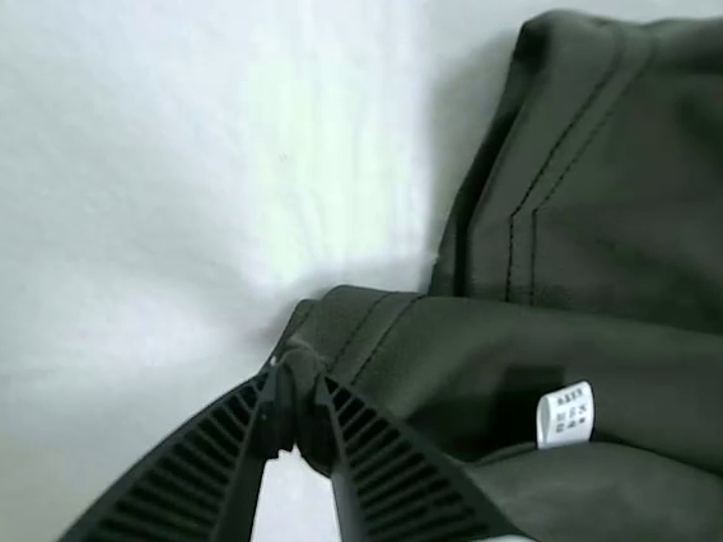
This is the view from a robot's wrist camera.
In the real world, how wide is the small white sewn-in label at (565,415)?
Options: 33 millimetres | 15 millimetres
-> 15 millimetres
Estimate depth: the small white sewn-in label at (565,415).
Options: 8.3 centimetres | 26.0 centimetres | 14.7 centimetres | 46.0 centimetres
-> 14.7 centimetres
